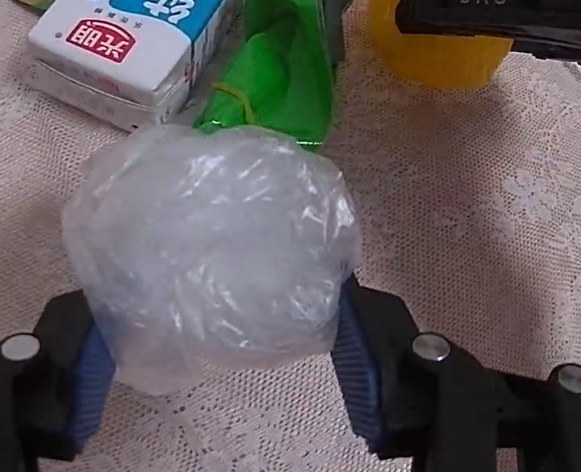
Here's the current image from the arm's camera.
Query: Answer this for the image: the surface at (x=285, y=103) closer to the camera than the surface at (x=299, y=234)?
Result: Nope.
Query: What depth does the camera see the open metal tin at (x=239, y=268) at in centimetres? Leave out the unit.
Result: Open metal tin not visible.
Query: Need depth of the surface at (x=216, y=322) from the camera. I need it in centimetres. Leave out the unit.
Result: 8.7
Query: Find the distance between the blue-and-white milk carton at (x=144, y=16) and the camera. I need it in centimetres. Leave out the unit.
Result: 17.6
